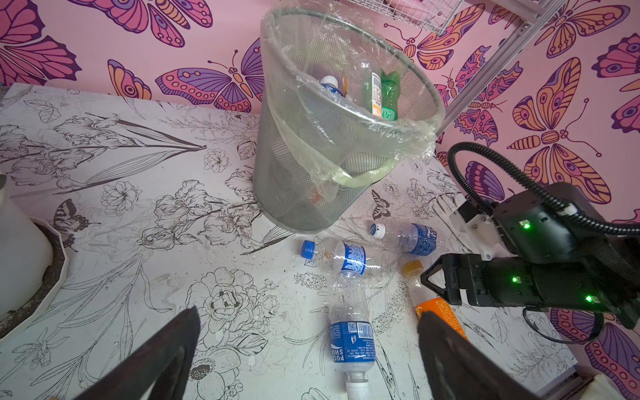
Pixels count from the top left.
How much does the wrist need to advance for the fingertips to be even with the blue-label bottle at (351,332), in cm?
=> 14.9
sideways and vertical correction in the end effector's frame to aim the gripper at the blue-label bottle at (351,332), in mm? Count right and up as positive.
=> (62, -231)
